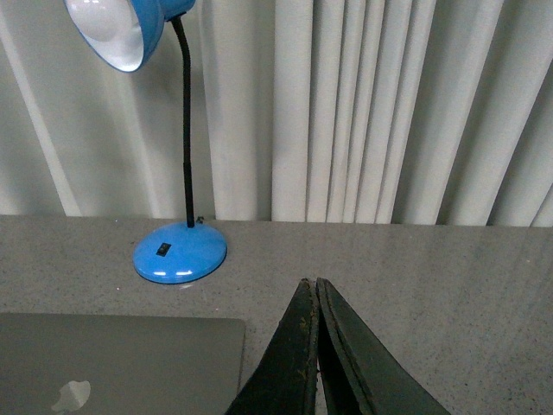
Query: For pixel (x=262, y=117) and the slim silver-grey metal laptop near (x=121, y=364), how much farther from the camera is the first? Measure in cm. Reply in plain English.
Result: Close to 19.3 cm.
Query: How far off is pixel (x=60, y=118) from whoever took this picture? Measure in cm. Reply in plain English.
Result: About 53.7 cm from the camera.
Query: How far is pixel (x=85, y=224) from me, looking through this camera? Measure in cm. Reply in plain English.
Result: 60.7 cm, roughly.
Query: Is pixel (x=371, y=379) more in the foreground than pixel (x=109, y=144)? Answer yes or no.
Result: yes
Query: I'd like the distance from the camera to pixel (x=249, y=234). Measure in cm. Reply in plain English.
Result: I'd say 58.5 cm.
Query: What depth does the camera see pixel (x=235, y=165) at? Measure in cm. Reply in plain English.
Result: It's roughly 56.4 cm from the lens.
